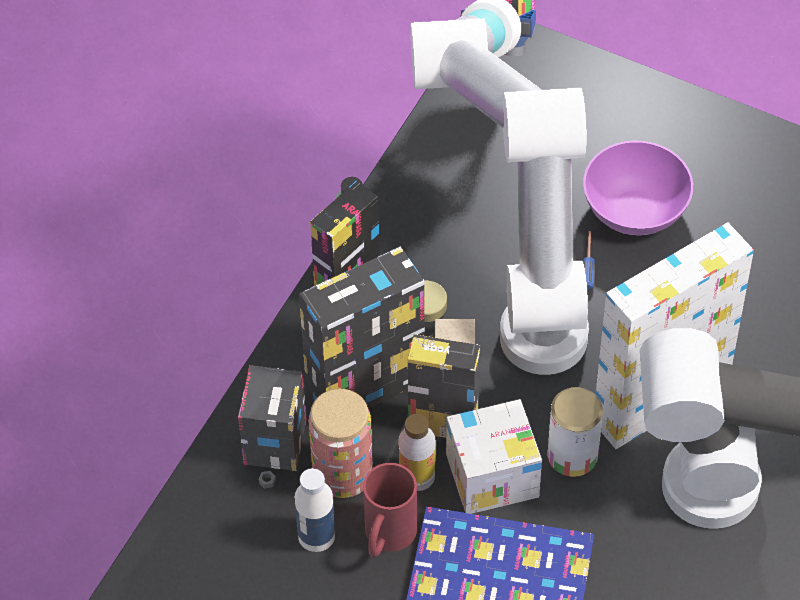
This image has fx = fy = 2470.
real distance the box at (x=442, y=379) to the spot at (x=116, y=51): 1.56 metres
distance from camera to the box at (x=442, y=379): 3.14 metres
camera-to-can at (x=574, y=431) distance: 3.12 metres
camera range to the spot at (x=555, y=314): 3.22 metres
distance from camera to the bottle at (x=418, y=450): 3.13 metres
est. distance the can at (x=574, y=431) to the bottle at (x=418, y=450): 0.20 metres
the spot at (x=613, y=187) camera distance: 3.48 metres
